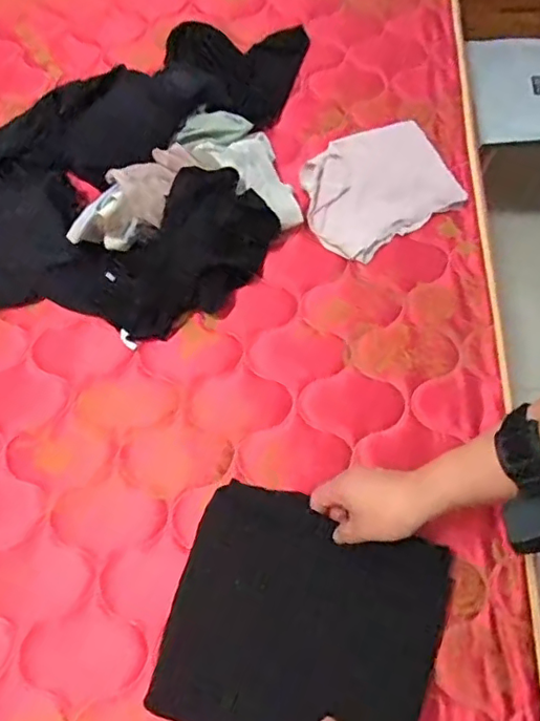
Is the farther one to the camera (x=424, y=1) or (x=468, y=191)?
(x=424, y=1)

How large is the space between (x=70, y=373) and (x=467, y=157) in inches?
23.27

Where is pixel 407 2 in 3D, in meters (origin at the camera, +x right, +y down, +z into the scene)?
(0.225, -0.586, 0.932)

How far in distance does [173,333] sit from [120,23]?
587 millimetres

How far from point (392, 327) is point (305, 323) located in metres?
0.105

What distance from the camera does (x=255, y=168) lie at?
2.464ft

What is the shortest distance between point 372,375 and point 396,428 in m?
0.068

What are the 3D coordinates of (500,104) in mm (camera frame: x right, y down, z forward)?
(496, -550, 1228)

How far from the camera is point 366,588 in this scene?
593 millimetres

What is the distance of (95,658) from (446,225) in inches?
24.46

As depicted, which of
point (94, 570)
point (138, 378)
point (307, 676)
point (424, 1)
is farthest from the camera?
point (424, 1)

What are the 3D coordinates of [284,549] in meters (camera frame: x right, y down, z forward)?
(0.015, 0.183, 0.603)

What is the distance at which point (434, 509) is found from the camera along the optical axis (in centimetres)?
50.1

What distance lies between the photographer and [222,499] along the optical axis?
23.86 inches

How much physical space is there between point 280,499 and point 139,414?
0.191 metres

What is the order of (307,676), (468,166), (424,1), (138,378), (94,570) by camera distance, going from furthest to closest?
(424,1)
(468,166)
(138,378)
(94,570)
(307,676)

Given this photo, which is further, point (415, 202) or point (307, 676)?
point (415, 202)

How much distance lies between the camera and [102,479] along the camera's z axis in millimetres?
654

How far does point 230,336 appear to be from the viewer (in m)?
0.723

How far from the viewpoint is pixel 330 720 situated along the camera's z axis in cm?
51.6

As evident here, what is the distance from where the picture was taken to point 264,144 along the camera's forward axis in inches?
31.67

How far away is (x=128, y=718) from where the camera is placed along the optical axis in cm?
57.4
